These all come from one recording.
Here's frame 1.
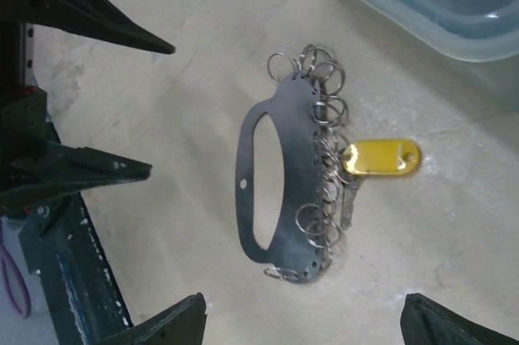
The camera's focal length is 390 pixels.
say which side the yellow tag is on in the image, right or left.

right

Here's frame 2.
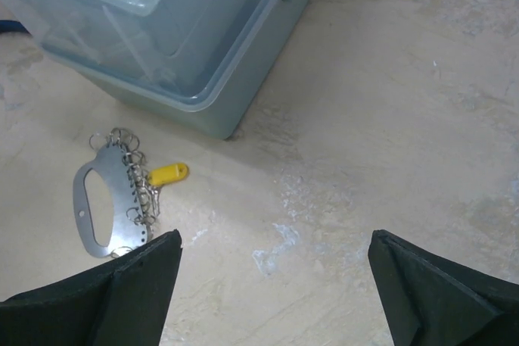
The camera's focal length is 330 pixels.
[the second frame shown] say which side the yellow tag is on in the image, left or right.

left

